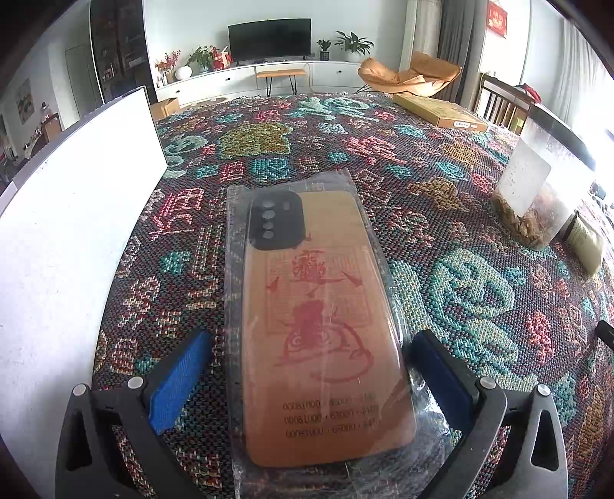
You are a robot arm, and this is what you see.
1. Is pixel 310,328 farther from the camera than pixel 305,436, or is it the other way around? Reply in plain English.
Pixel 310,328, by depth.
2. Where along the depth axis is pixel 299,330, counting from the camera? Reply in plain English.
10.2 cm, roughly.
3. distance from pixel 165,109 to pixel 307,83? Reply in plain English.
About 152.0 cm.
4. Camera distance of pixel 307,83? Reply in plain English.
It's 198.3 cm away.
